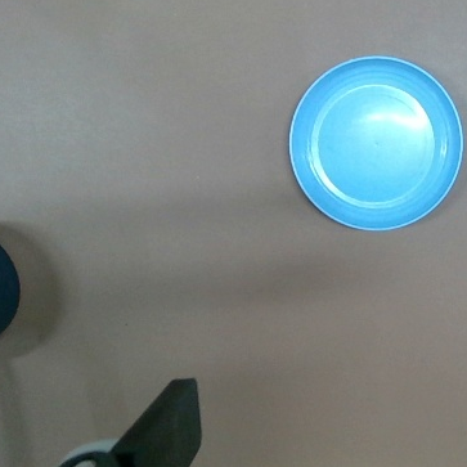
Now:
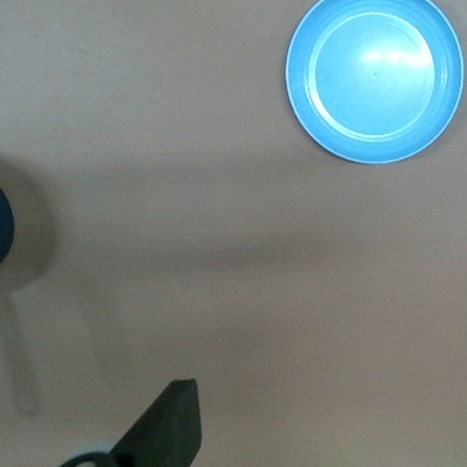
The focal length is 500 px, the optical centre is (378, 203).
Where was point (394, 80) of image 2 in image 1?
[395, 148]
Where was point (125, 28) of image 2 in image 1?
[135, 102]
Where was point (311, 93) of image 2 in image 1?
[315, 163]
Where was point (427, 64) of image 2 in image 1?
[427, 132]
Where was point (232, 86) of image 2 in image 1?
[237, 156]
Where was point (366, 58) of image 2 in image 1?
[367, 128]
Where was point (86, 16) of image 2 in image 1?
[99, 90]
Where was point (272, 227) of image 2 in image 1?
[275, 292]
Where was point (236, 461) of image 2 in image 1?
out of view
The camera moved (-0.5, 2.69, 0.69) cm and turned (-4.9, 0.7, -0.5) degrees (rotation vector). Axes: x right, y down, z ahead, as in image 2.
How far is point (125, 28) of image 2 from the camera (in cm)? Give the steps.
Same point in image 1: (135, 102)
Lens distortion: small
With the camera's turn undone = (135, 102) rotated by (4.9, -0.7, 0.5) degrees = (123, 54)
Shift in y = 54 - 28 = 26 px
Pixels from centre = 54 - 203 = -149 px
Depth = (focal length · move down - pixels from centre · move ahead) / shift = (500 · 2.69 - (-149) · 0.69) / 26 = (1345 - (-102.81)) / 26 = 1447.81 / 26 = 55.7 cm
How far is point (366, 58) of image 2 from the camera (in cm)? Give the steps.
Same point in image 1: (367, 128)
Lens distortion: small
With the camera's turn undone = (367, 128) rotated by (4.9, -0.7, 0.5) degrees = (362, 83)
Shift in y = 83 - 58 = 25 px
Pixels from centre = 83 - 203 = -120 px
Depth = (focal length · move down - pixels from centre · move ahead) / shift = (500 · 2.69 - (-120) · 0.69) / 25 = (1345 - (-82.8)) / 25 = 1427.8 / 25 = 57.1 cm
